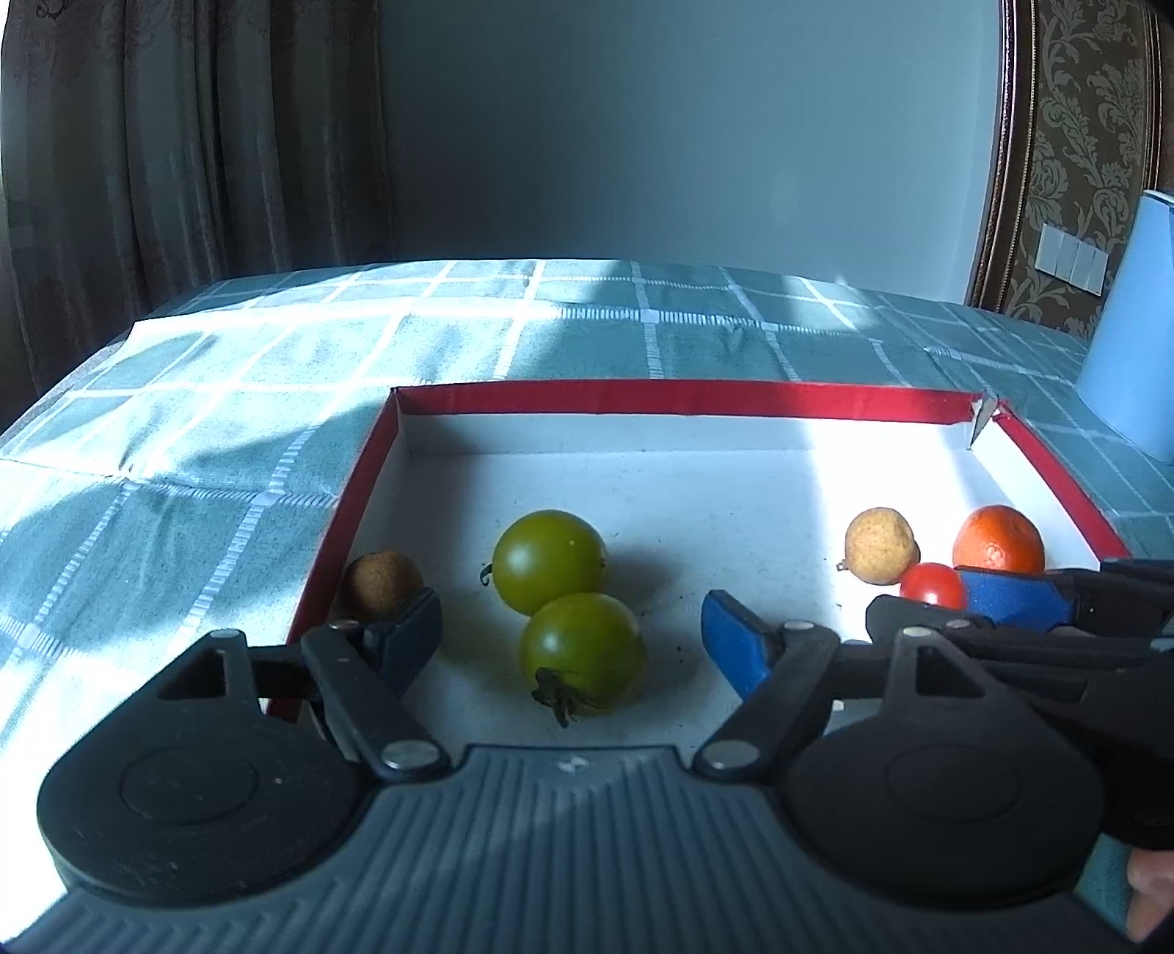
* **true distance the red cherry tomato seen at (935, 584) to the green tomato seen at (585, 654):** 13 cm
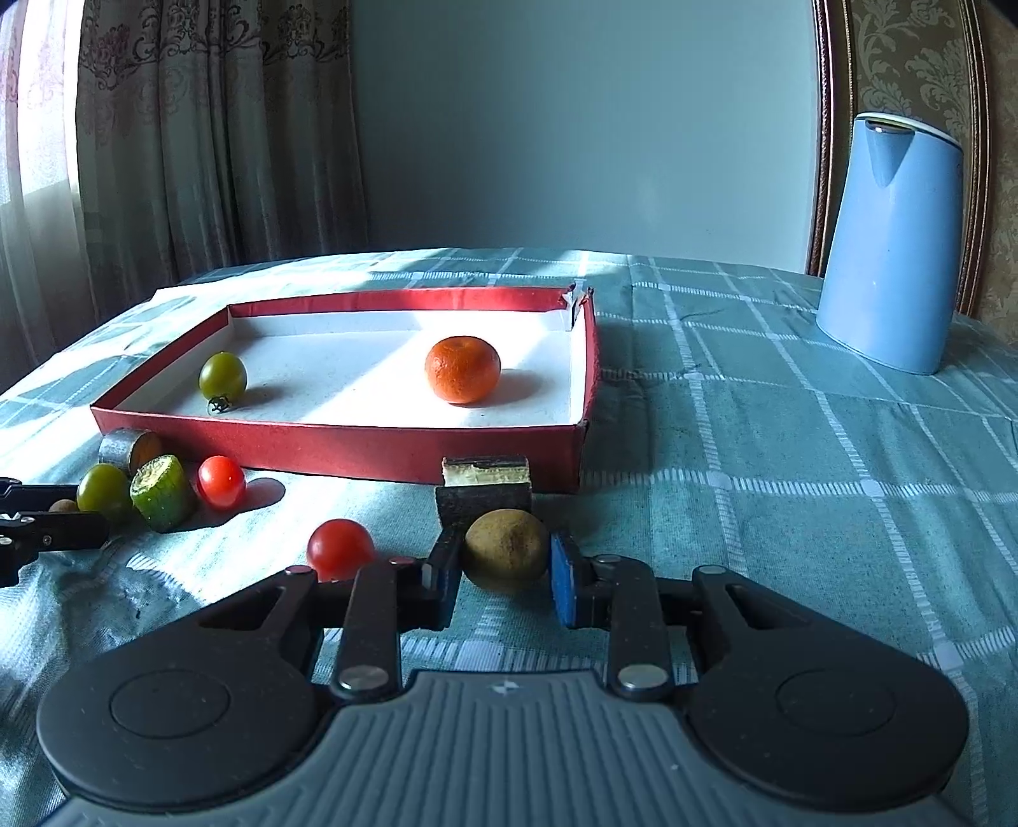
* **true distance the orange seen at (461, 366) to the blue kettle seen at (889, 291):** 37 cm
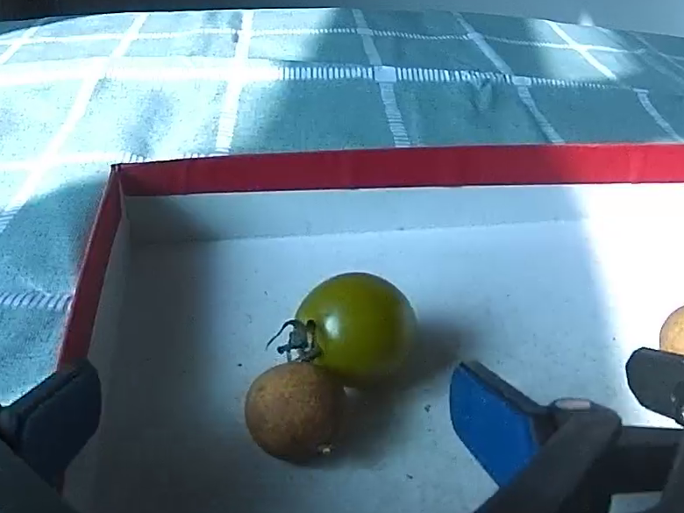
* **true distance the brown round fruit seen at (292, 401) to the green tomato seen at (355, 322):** 3 cm
